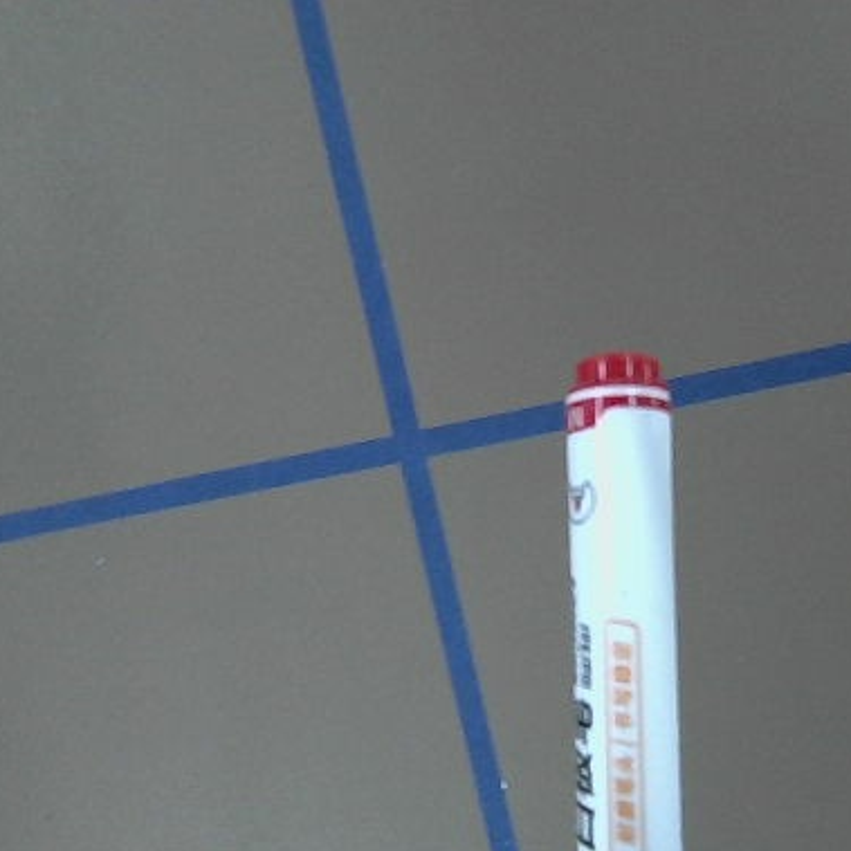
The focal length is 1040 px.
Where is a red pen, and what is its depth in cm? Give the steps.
Location: (620, 739)
Endpoints: (577, 716), (678, 712)
Size in the image = √((678 − 577)² + (716 − 712)²) = 101 px
Physical size ≈ 1.4 cm
Distance from the camera = focal length × physical size / size in the image = 1040 × 1.4 / 101 = 14.4 cm
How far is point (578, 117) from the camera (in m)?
0.34
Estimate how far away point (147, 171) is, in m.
0.36
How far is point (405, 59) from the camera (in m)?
0.35
